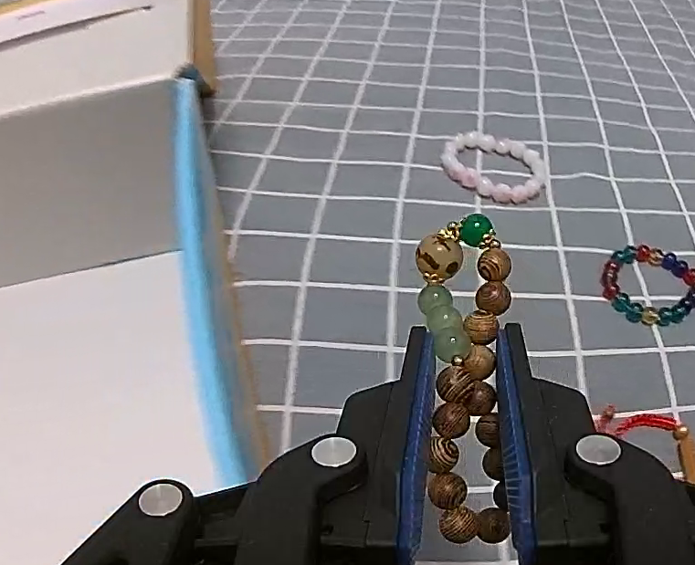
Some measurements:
The spot at (185, 399) sits 27.7 centimeters from the camera.
The spot at (355, 339) sits 29.4 centimeters from the camera.
The spot at (276, 257) lies at roughly 32.9 centimeters from the camera.
Measured from the camera, the spot at (585, 22) is 53.9 centimeters away.
The spot at (671, 516) and the spot at (355, 339) sit about 23.8 centimeters from each other.
Of the two, the spot at (671, 516) and the spot at (500, 175), the farther is the spot at (500, 175).
The distance between the lens and the spot at (572, 462) is 7.3 centimeters.
